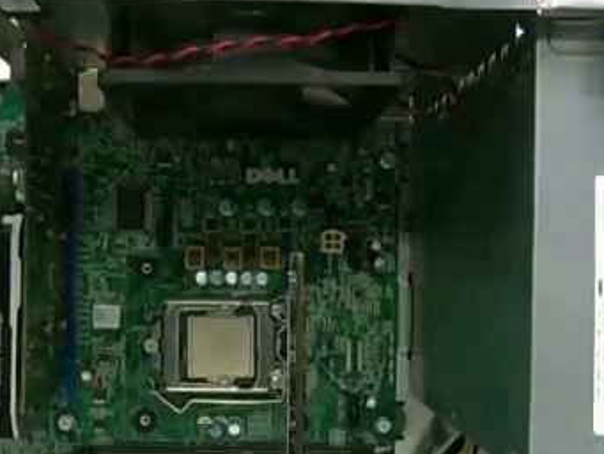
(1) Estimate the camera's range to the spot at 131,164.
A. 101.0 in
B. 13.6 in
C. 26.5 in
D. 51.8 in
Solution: B
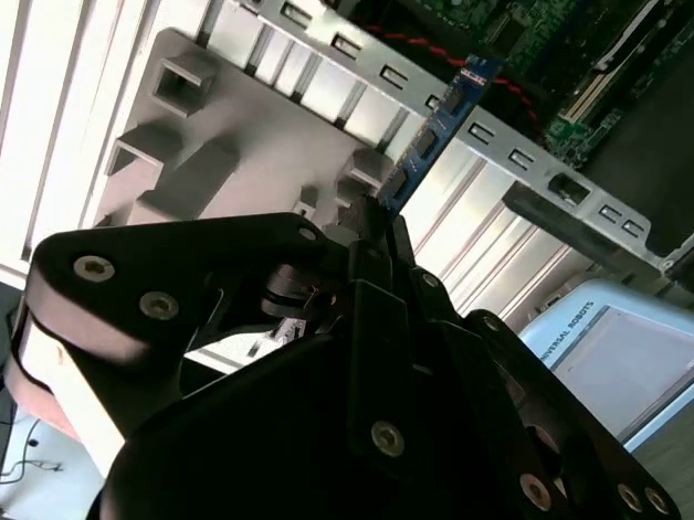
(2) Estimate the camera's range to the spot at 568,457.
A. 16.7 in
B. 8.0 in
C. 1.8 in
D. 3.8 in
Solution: D
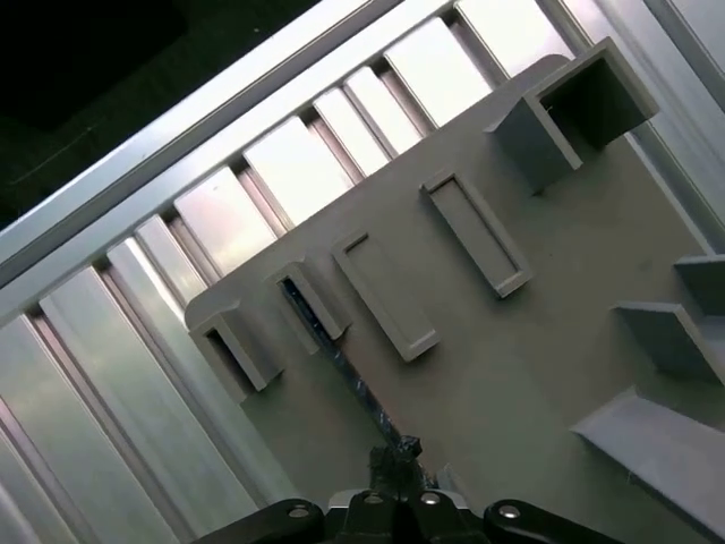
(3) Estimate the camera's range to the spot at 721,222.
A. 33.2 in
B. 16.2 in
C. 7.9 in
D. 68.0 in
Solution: C
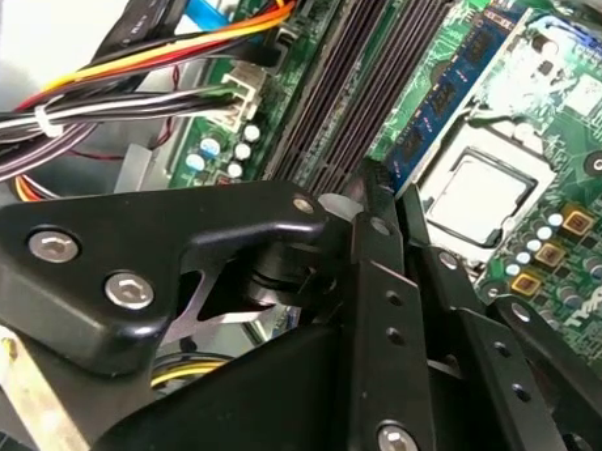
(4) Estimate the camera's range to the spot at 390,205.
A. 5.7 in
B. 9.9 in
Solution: A
